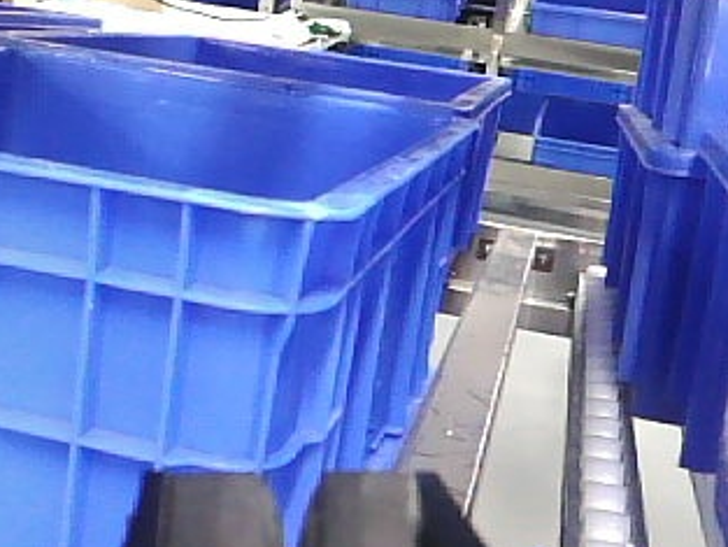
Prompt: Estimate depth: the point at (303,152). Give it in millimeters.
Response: 710 mm

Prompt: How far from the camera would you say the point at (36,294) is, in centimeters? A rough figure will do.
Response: 32 cm

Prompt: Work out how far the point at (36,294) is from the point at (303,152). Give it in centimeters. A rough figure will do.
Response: 40 cm

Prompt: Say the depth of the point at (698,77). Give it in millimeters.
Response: 682 mm

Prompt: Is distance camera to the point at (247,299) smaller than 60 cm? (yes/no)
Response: Yes

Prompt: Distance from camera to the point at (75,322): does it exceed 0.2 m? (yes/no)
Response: Yes

